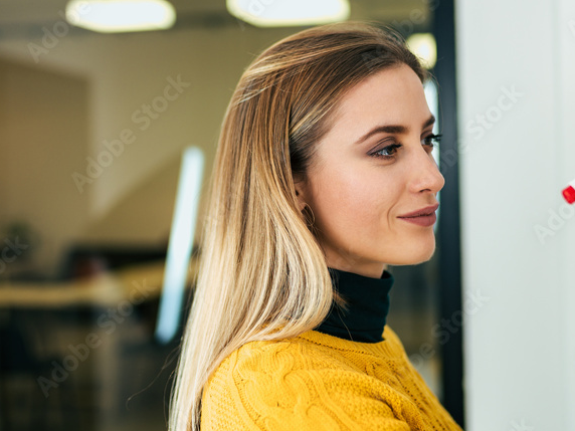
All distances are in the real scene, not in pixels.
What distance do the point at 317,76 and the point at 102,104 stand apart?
3616mm

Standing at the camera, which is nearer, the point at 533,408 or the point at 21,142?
the point at 533,408

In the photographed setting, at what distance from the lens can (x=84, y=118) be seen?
14.7 feet

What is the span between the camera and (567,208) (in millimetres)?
1606

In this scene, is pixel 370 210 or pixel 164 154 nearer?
pixel 370 210

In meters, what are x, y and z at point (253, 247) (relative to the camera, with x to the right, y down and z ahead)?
(-0.05, 0.05, 1.05)

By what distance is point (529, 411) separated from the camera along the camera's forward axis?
5.49 feet

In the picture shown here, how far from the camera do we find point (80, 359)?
14.0 ft

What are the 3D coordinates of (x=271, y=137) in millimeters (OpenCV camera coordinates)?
(-23, -121, 1040)

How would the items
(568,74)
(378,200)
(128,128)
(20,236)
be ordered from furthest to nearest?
(128,128) > (20,236) > (568,74) > (378,200)

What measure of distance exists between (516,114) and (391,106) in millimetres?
769

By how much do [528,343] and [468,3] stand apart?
874 mm

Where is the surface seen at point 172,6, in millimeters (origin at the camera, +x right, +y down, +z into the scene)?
(-685, -1252, 4060)

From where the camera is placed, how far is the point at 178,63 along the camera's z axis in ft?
14.0

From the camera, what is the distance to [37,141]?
4205mm

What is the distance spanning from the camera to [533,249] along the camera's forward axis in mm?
1652

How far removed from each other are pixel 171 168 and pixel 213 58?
2.41ft

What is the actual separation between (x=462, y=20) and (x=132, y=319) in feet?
10.2

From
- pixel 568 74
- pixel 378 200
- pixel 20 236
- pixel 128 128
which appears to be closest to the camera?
pixel 378 200

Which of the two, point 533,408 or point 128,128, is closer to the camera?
point 533,408

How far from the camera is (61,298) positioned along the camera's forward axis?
408cm

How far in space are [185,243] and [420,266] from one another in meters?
1.46

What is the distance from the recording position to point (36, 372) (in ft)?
12.4
